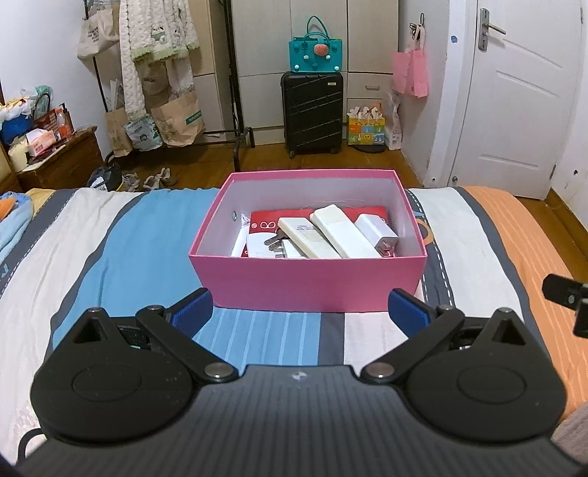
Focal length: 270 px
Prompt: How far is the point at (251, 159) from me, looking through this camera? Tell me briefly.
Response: The point at (251, 159) lies at roughly 1698 mm from the camera.

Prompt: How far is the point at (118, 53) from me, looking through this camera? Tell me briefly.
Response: The point at (118, 53) lies at roughly 1241 mm from the camera.

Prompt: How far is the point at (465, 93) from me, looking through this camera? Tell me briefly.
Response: The point at (465, 93) lies at roughly 1015 mm from the camera.

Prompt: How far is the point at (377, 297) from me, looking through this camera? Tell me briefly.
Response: The point at (377, 297) lies at roughly 330 mm from the camera.

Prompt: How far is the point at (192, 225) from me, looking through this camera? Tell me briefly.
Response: The point at (192, 225) lies at roughly 540 mm from the camera.

